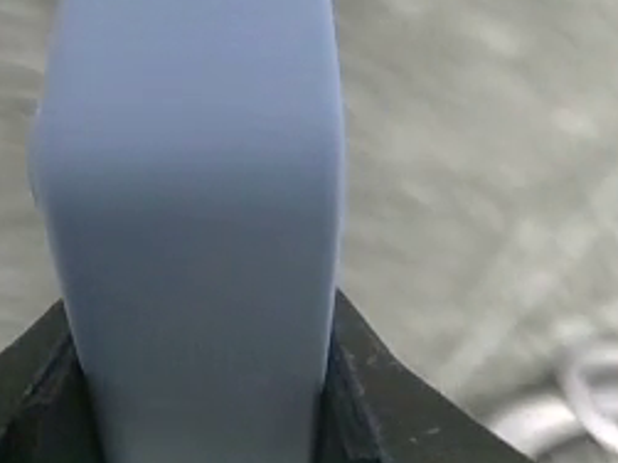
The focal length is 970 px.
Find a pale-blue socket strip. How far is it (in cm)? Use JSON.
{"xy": [195, 129], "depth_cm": 8.3}
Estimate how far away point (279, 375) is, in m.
0.105
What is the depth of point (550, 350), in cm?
31.6
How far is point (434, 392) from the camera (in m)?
0.098
